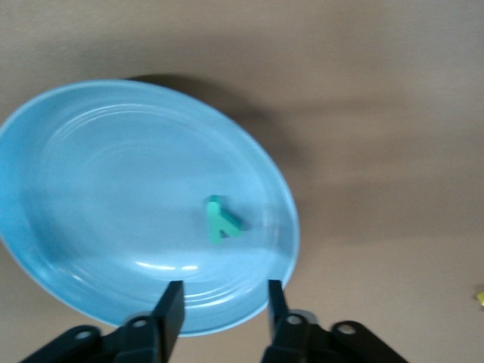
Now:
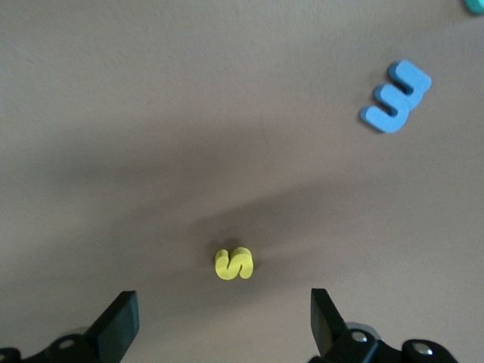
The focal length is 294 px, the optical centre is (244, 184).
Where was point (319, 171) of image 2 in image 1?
out of view
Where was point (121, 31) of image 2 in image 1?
out of view
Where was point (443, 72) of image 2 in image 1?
out of view
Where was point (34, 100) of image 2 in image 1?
[428, 289]
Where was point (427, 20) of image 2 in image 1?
out of view
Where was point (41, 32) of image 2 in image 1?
[464, 263]
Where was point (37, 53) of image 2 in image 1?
[452, 270]
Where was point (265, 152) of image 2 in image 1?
out of view
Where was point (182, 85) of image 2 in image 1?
out of view
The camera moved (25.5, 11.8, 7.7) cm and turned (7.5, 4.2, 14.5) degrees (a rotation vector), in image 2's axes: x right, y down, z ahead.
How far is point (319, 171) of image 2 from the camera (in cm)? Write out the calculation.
Match in image 1: out of view, so can't triangulate
Estimated depth ≈ 18.1 cm
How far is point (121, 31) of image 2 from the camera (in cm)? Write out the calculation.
Match in image 1: out of view, so can't triangulate
Estimated depth ≈ 14.3 cm
